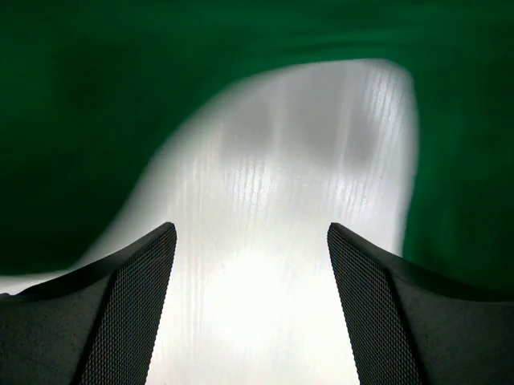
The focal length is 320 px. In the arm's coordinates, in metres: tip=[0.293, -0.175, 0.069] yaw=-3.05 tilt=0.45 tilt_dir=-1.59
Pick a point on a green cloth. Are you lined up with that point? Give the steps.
Green cloth: at (102, 76)
Going straight down, the gripper lands at: (246, 185)
Error right in the image ≈ -0.077 m
Error up in the image ≈ 0.066 m
Image right, in the arm's axes = (cos(yaw), sin(yaw)) = (cos(-3.05), sin(-3.05)) = (-0.996, -0.091)
Image up, in the arm's axes = (-sin(yaw), cos(yaw)) = (0.091, -0.996)
Move = error right · image right + error up · image up = -0.077 · (-0.996, -0.091) + 0.066 · (0.091, -0.996) = (0.083, -0.059) m
Target = tip + move = (0.293, -0.175) + (0.083, -0.059) = (0.376, -0.234) m
Distance to move = √(0.083² + (-0.059)²) = 0.102 m
Lined up (within 0.02 m)? 0.102 ≥ 0.02, so no
